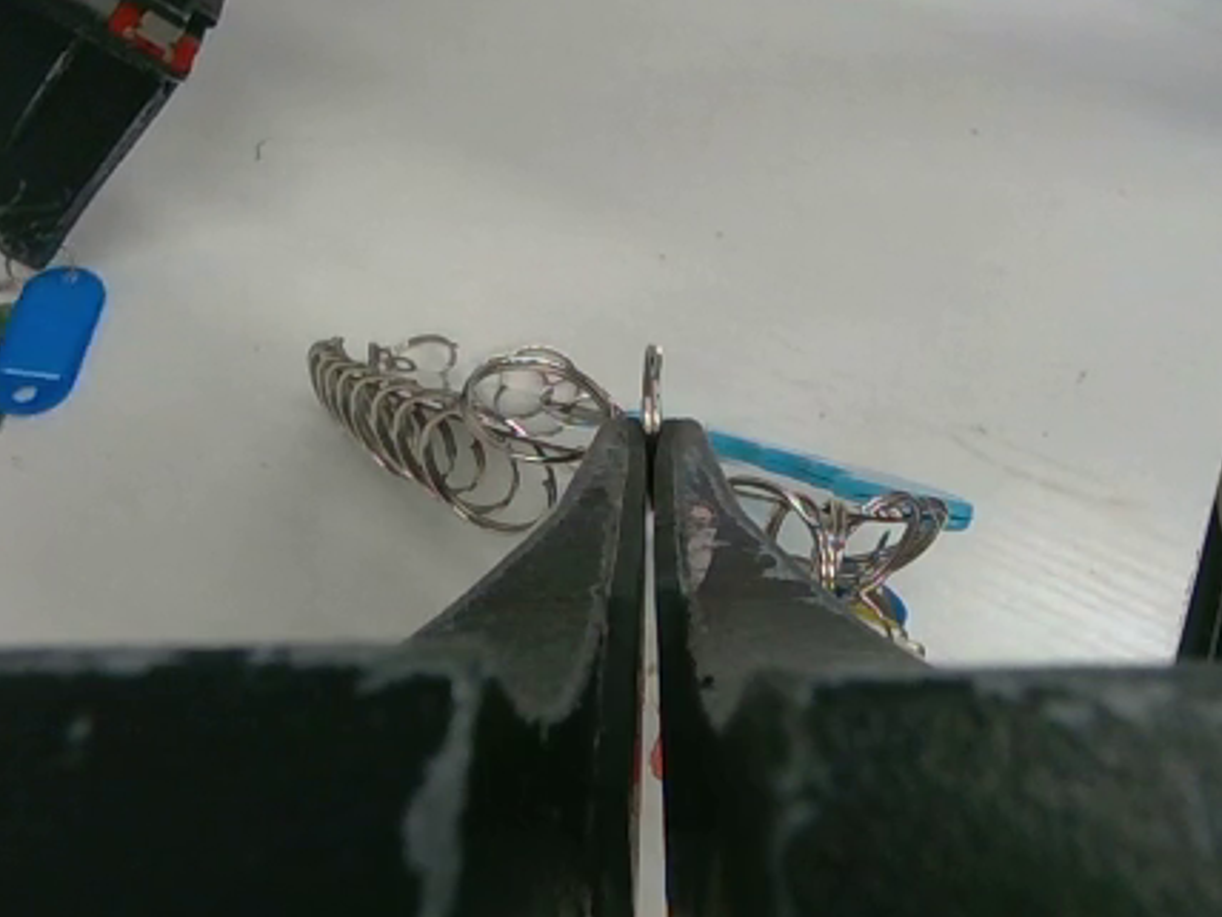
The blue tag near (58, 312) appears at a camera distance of 309 mm.
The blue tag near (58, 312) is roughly 23 mm across.
